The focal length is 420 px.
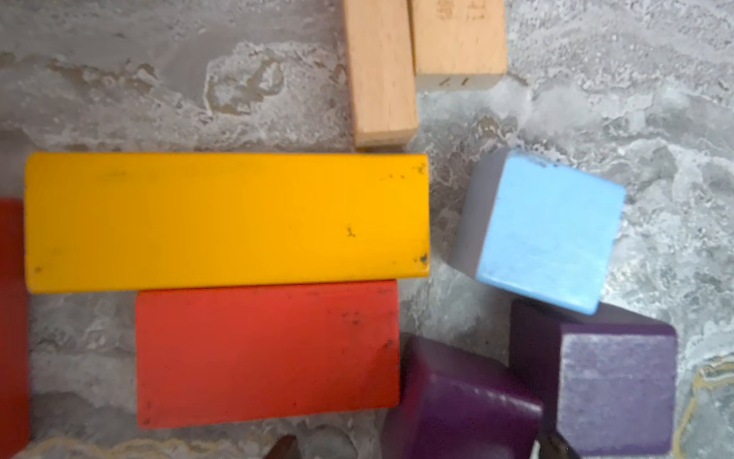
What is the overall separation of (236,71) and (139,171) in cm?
3.6

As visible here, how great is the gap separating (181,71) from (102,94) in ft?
0.065

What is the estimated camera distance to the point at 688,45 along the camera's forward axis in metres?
0.120

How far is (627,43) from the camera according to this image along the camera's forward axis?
4.72 inches

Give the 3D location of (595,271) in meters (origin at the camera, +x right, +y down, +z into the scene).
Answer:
(0.053, 0.009, 0.091)

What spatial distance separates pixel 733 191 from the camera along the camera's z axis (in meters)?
0.122

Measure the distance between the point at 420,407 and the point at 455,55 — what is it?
8.0cm

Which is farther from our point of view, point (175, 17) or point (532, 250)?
point (175, 17)

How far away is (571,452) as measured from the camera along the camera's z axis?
82 mm

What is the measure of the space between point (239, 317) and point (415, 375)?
0.044 meters

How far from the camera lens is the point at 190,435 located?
0.393 ft

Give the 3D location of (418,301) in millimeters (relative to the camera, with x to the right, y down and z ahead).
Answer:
(16, 19, 121)

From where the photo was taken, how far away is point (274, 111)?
118mm

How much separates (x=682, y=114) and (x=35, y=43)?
0.604 feet

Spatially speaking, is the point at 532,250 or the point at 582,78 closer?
the point at 532,250

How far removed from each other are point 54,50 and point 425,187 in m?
0.100

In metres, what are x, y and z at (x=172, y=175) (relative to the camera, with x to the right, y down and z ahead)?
(-0.044, -0.012, 0.103)

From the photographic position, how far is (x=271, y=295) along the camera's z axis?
0.104 m

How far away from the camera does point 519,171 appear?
3.54 inches

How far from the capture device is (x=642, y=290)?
0.122 m
